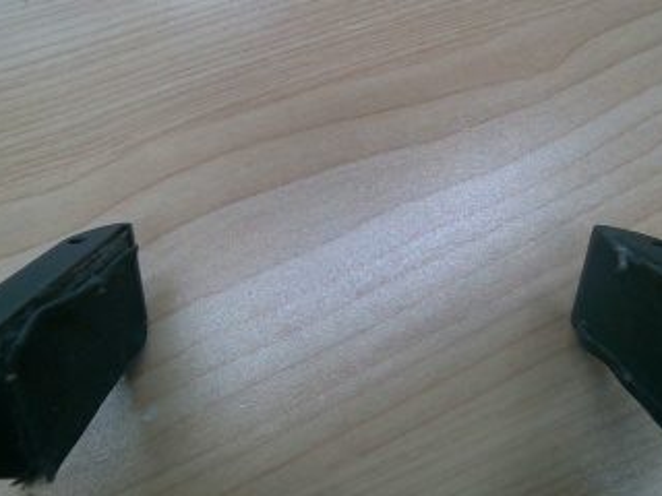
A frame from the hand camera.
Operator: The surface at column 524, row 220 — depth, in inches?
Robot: 5.2 in.
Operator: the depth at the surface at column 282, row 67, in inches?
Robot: 5.8 in.
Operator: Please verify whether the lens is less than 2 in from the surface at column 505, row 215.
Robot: No.
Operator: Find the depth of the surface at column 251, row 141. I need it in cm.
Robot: 13.9 cm.
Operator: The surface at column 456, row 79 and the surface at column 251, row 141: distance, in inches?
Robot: 2.7 in.
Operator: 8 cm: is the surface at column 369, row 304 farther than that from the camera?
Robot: Yes.
